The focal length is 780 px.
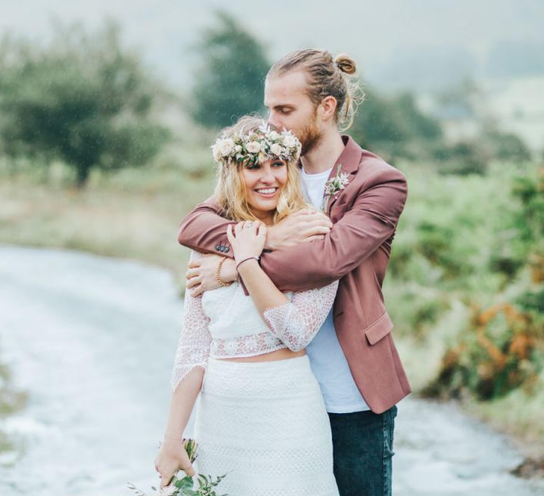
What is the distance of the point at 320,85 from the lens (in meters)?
2.98

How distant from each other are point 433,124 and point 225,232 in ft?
91.3

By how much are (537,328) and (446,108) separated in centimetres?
2521

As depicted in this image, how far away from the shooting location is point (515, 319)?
6.85 m

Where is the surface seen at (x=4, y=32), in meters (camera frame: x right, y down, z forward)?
(-10.50, -8.46, 30.65)

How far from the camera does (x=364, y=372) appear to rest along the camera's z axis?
284 centimetres

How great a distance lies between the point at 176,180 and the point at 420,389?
866 inches

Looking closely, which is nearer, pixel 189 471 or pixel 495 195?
pixel 189 471

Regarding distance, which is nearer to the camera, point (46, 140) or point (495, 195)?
point (495, 195)

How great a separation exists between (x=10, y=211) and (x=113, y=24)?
8.86m

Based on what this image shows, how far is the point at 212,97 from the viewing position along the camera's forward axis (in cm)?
3629

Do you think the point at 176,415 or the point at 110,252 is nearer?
the point at 176,415

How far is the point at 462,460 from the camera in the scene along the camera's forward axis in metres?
5.76

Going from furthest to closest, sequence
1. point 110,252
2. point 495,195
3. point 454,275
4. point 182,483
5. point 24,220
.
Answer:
1. point 24,220
2. point 110,252
3. point 454,275
4. point 495,195
5. point 182,483

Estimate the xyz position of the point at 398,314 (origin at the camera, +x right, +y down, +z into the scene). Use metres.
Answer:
(1.54, 0.81, 9.53)

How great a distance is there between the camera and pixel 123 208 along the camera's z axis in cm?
2420

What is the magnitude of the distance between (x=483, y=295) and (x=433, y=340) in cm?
75

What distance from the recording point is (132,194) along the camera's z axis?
26887 millimetres

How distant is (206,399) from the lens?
2.85m

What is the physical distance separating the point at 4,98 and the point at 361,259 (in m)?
28.8

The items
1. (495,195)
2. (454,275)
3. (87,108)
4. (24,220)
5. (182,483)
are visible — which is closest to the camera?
(182,483)

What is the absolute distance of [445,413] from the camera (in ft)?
22.8

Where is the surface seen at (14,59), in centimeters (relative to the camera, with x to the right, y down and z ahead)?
(-1001, -731, 3024)
